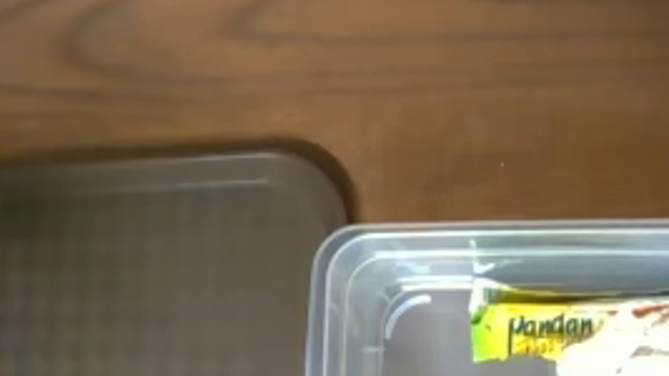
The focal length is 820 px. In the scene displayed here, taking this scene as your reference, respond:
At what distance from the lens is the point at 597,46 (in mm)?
446

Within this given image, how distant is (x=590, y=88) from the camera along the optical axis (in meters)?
0.440

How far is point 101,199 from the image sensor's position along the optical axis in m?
0.478

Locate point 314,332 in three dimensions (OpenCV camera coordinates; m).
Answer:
(-0.008, 0.060, 0.332)

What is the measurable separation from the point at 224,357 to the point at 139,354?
0.165 feet

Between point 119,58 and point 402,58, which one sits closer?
point 402,58

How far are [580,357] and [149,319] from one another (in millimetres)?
233

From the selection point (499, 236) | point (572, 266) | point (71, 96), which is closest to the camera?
point (499, 236)

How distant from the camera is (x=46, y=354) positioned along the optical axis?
459 millimetres

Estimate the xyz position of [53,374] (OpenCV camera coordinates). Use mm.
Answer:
(-161, 107, 455)

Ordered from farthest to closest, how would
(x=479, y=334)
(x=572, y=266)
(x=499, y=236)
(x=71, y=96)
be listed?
(x=71, y=96), (x=479, y=334), (x=572, y=266), (x=499, y=236)

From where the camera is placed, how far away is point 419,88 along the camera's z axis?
1.507 ft

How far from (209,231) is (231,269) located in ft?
0.085

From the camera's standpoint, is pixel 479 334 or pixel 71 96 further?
pixel 71 96

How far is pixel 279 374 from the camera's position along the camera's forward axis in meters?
0.430

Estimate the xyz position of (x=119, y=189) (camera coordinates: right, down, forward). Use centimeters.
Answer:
(-12.6, 0.1, 47.7)

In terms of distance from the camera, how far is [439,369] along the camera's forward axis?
1.342 feet

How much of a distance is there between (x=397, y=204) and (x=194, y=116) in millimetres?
133

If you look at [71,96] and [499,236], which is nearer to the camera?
[499,236]

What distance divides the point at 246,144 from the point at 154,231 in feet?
0.240

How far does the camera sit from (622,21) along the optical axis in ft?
1.466

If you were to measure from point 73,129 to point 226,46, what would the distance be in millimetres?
106

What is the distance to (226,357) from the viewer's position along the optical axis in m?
0.439
